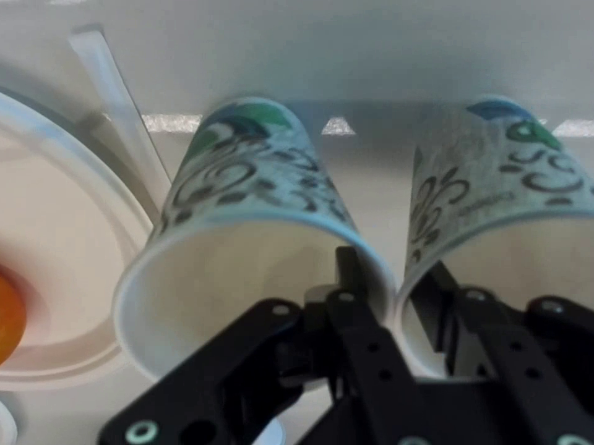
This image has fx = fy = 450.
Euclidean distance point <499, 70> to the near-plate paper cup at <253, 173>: 13.5 cm
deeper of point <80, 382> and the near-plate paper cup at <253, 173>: Point <80, 382>
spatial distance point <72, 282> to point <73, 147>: 9.9 cm
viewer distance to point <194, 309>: 18.1 cm
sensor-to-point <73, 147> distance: 21.7 cm
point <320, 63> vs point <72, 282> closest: Point <320, 63>
